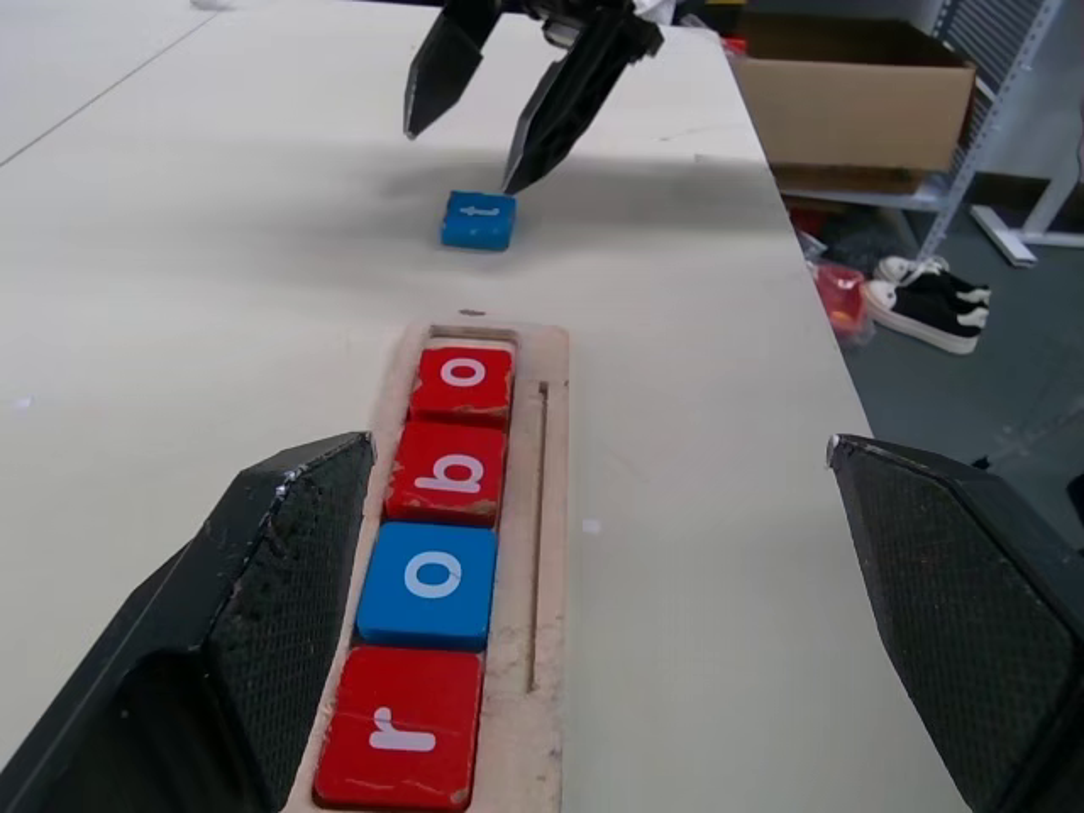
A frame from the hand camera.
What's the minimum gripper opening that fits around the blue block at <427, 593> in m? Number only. 0.03
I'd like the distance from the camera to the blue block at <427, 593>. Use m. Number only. 0.16
